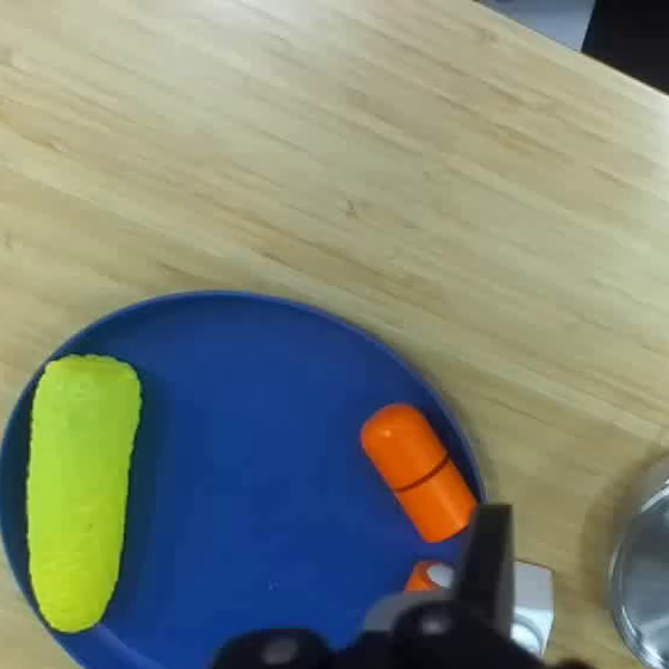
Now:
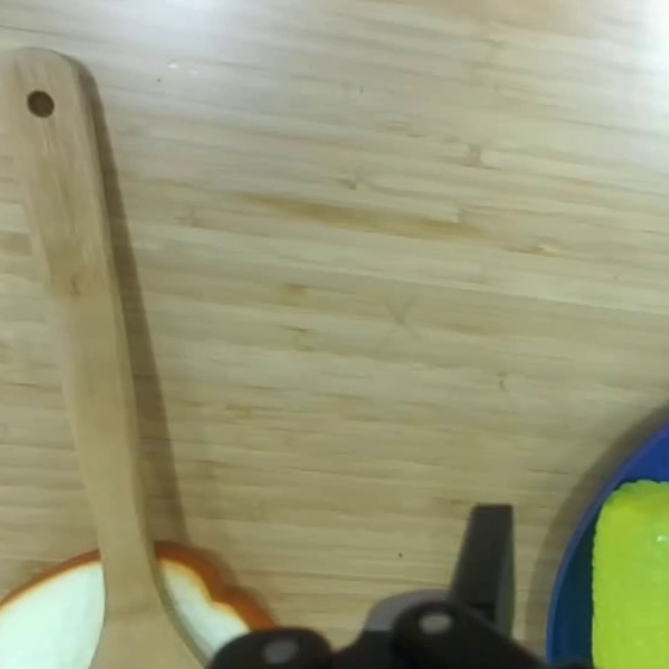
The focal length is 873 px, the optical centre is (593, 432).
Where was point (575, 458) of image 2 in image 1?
[65, 325]
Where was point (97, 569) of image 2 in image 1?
out of view
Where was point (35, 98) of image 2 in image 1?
out of view
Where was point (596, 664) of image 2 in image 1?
[33, 496]
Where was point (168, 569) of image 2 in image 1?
out of view
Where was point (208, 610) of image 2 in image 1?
out of view
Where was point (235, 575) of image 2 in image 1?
out of view
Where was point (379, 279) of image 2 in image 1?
out of view
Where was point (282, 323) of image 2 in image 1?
out of view
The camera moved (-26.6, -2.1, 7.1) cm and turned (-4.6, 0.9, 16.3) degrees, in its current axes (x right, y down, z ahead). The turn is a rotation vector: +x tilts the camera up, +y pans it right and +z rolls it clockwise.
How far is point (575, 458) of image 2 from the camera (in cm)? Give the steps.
Same point in image 1: (65, 325)
Lens distortion: small
Corrected for the turn = (65, 325) rotated by (4.6, -0.9, -16.3) degrees = (24, 411)
Shift in x = 24 - 575 = -551 px
Pixels from centre = 24 - 593 = -569 px
Depth = (focal length · move right - pixels from centre · move ahead) / shift = (873 · (-26.6) - (-569) · 7.1) / (-551) = (-23221.8 - (-4039.9)) / (-551) = -19181.9 / (-551) = 34.8 cm
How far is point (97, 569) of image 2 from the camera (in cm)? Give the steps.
Same point in image 1: out of view, so can't triangulate
Depth ≈ 32.7 cm
